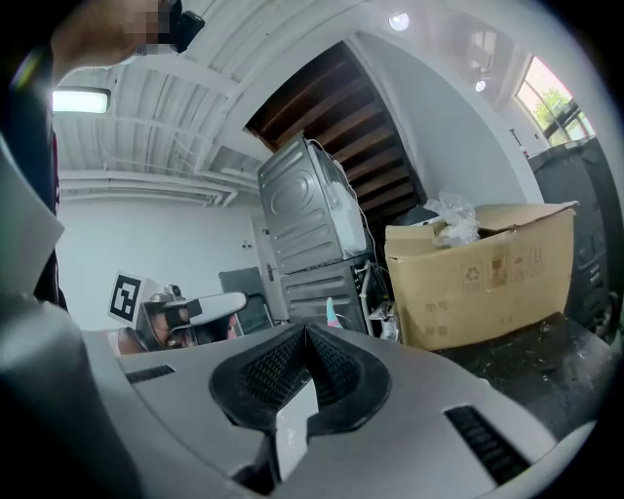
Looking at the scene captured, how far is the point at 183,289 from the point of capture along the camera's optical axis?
1.497m

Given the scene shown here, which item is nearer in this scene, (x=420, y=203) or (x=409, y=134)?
(x=409, y=134)

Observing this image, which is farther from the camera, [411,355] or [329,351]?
[329,351]

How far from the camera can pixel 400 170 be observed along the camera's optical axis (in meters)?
1.518

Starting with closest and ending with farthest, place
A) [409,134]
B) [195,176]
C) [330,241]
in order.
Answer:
1. [330,241]
2. [409,134]
3. [195,176]

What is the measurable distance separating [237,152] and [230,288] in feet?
5.940

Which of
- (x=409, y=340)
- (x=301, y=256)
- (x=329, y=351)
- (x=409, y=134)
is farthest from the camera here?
(x=409, y=134)

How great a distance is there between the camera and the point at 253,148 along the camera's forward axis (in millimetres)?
1425

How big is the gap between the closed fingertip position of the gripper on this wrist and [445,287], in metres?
0.345

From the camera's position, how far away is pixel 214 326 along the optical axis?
0.156 meters

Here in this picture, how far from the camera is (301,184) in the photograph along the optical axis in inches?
31.56

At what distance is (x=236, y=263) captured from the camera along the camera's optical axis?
2.172 meters

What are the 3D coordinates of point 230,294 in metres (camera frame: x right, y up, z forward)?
(-0.096, -0.054, 0.158)

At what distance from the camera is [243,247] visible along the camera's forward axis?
92.19 inches

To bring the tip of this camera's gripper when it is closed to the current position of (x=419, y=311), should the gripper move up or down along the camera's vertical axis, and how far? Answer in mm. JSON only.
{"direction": "down", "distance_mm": 104}

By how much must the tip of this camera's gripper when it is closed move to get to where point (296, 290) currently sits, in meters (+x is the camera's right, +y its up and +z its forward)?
(-0.082, -0.200, 0.761)

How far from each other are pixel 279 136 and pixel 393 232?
1.595 m

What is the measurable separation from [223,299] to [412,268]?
1.211 feet

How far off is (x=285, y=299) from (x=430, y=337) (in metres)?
0.806

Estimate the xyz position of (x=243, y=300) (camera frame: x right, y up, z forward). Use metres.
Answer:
(-0.083, -0.063, 0.165)

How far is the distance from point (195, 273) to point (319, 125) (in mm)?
2339

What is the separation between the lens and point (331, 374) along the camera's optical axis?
7.3 cm

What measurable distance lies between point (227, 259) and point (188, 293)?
0.748m

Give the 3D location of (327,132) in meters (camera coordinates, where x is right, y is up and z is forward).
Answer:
(0.165, 1.255, 1.328)

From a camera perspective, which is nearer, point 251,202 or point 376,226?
point 376,226

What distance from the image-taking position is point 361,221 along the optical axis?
0.859 m

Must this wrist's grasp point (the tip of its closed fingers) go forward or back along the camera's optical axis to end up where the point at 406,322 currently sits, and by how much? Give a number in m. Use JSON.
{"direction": "forward", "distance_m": 0.228}
